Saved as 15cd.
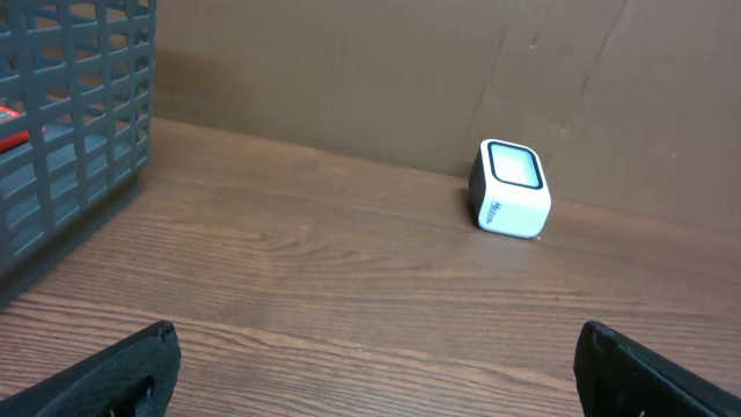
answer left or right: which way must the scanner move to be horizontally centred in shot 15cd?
left
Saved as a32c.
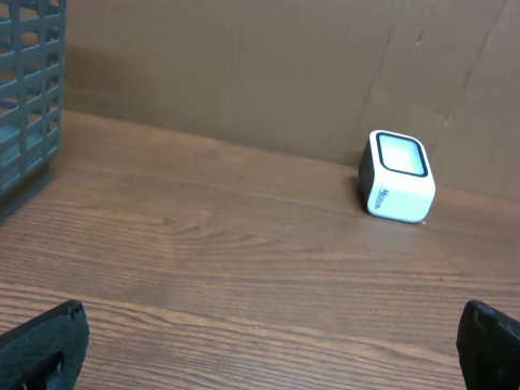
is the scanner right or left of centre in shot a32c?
right
